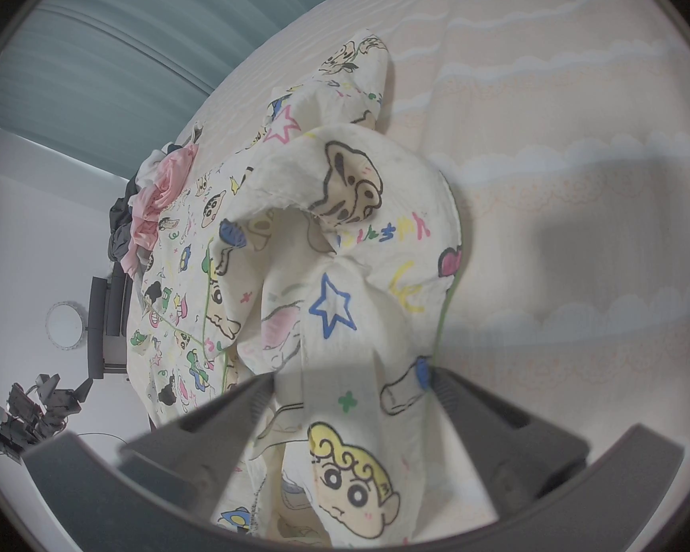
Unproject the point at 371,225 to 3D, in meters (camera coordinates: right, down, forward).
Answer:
(0.013, -0.024, 0.098)

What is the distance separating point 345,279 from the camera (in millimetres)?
92

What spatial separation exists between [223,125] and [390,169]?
48.1 centimetres

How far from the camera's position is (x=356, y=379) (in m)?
0.077

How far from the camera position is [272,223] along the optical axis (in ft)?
0.316

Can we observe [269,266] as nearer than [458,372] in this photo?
No

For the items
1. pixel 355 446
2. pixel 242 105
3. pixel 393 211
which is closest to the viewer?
pixel 355 446

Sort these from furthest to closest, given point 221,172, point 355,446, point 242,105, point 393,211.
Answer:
point 242,105 → point 221,172 → point 393,211 → point 355,446

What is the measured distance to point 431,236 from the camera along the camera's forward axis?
0.080 metres

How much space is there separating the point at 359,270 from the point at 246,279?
0.193ft

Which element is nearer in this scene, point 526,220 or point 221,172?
point 526,220

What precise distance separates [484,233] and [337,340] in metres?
0.081

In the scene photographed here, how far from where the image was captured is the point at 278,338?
100 mm

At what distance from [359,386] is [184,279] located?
280 mm

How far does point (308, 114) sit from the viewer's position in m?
0.092

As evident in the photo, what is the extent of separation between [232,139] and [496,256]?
38.6 centimetres

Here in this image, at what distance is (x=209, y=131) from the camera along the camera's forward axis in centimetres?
40.8

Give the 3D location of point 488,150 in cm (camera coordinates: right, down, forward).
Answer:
(7.4, -6.4, 8.2)

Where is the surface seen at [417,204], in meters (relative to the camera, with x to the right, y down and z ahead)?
(0.030, -0.029, 0.080)

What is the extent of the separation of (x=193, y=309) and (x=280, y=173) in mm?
216

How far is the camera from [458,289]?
0.270 feet

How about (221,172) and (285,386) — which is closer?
(285,386)

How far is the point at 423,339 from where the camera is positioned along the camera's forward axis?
82 millimetres
